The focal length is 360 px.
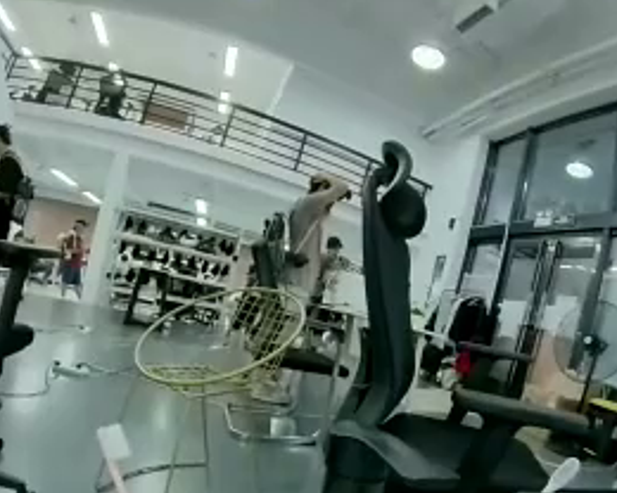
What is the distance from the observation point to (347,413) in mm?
746

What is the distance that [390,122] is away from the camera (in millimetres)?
6462

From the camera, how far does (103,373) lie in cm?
207.5

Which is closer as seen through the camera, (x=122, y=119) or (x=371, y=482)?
(x=371, y=482)

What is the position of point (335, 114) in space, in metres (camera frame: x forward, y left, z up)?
(6.217, -0.412, 2.230)

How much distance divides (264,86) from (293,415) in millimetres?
5443

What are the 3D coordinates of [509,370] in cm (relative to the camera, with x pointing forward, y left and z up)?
(394.8, -258.3, -151.0)

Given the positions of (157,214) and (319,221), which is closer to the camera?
(319,221)

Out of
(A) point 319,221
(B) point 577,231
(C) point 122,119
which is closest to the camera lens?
(A) point 319,221

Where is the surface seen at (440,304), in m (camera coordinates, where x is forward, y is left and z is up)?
(5.166, -1.988, -0.825)

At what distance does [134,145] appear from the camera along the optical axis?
514.1 cm

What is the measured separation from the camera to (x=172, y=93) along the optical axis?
221.08 inches

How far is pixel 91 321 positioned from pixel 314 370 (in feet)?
9.940

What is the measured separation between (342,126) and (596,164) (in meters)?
3.941

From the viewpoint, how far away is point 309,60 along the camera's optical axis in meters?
5.824

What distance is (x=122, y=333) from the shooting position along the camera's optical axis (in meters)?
3.401

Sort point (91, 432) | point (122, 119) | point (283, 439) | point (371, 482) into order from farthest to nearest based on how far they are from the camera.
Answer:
point (122, 119)
point (283, 439)
point (91, 432)
point (371, 482)

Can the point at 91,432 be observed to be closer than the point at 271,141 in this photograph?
Yes

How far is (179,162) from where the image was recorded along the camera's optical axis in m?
5.280

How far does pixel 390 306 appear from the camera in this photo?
0.704m

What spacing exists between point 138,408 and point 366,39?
5.951 m

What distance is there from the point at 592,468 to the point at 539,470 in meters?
2.320

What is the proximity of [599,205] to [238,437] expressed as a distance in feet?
15.359
